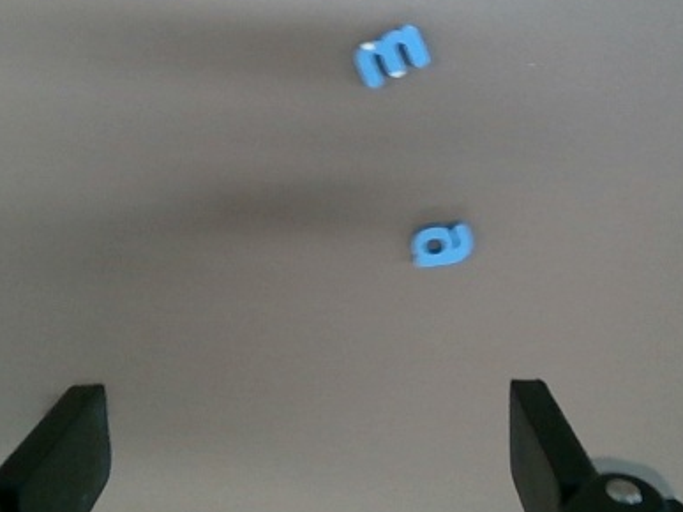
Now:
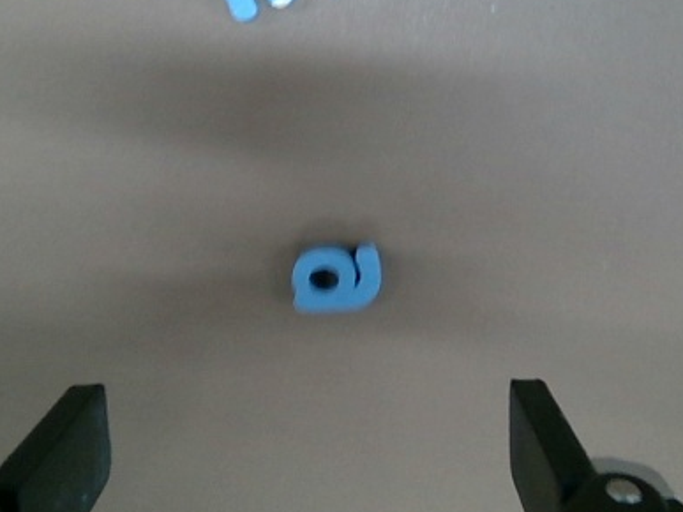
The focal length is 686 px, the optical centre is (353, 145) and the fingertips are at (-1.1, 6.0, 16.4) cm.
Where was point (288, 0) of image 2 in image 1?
[402, 73]
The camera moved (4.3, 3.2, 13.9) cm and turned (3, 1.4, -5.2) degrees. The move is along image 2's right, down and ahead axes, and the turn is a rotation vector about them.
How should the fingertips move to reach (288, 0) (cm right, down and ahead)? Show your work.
Match in image 1: (402, 73)
Lens distortion: small
Without the rotation = (402, 73) rotated by (-3, -1.4, 5.2) degrees = (390, 113)
Disparity in y = 113 - 0 = 113 px
Pixels from centre = 113 - 145 = -32 px
Depth = (focal length * move down - pixels from centre * move ahead) / disparity = (686 * 3.2 - (-32) * 13.9) / 113 = (2195.2 - (-444.8)) / 113 = 2640 / 113 = 23.4 cm
Right of the camera = (x - centre x) * depth / focal length = (288 - 353) * 23.4 / 686 = -2.2 cm
Down from the camera = (y - centre y) * depth / focal length = (0 - 145) * 23.4 / 686 = -4.9 cm
From the fingertips = (right, down, depth) - fingertips = (-2.2, -4.9, 23.4) - (-1.1, 6.0, 16.4) = (-1.1, -10.9, 7.0) cm
Between the fingers? no
